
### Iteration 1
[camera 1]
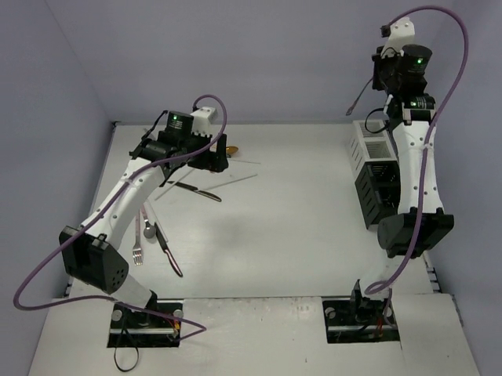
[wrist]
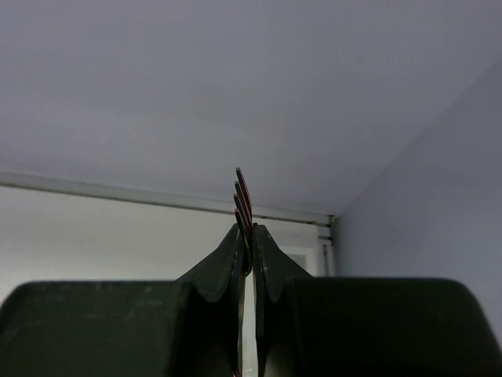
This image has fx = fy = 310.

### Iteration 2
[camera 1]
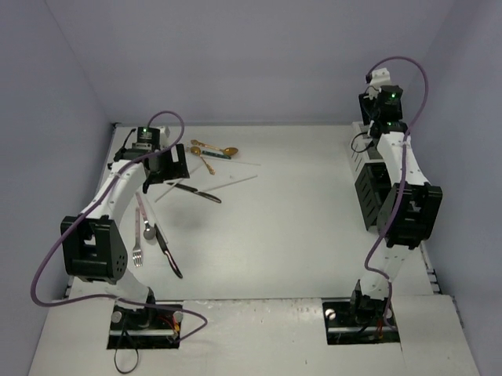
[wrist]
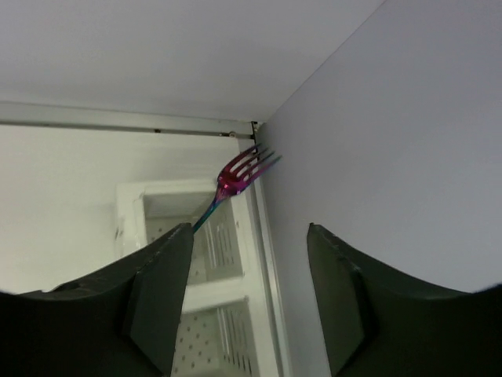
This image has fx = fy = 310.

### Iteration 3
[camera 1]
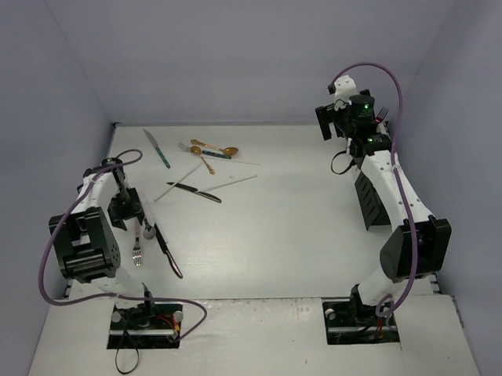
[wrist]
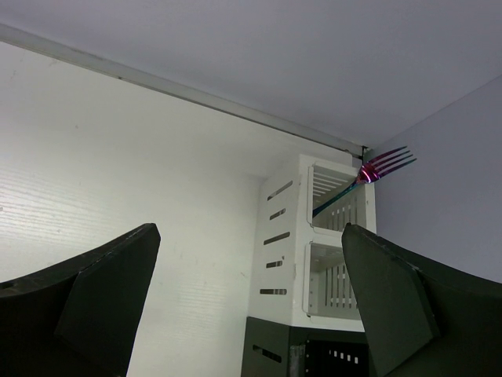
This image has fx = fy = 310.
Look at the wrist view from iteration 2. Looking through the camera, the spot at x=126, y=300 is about 7 cm away.
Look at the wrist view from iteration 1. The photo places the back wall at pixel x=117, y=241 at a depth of 55 cm.
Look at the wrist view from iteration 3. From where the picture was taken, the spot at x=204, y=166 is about 46 cm away.
